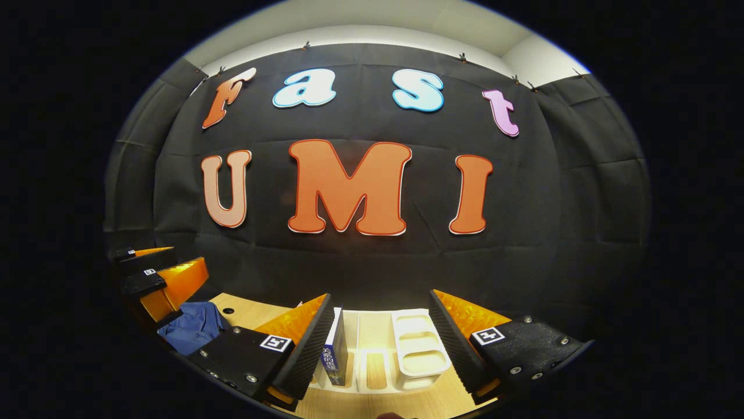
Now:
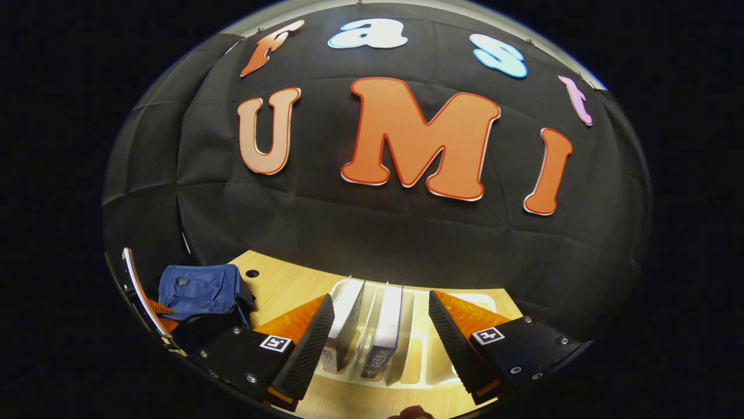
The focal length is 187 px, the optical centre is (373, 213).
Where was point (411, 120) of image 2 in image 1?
[337, 176]
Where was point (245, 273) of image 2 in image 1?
[222, 311]
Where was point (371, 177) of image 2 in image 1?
[311, 227]
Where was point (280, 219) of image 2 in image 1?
[245, 265]
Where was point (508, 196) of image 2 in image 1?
[431, 225]
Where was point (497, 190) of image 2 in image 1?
[420, 222]
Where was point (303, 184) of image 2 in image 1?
[260, 235]
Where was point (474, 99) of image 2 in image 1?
[387, 147]
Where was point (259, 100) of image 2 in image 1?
[219, 158]
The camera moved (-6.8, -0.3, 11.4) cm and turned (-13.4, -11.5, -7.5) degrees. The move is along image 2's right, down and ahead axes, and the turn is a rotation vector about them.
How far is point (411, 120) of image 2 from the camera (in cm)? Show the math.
Same point in image 1: (337, 176)
Lens distortion: too large to triangulate
Depth ~ 38.3 cm
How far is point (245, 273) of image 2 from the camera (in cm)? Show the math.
Same point in image 1: (222, 311)
Lens distortion: too large to triangulate
Depth ~ 53.7 cm
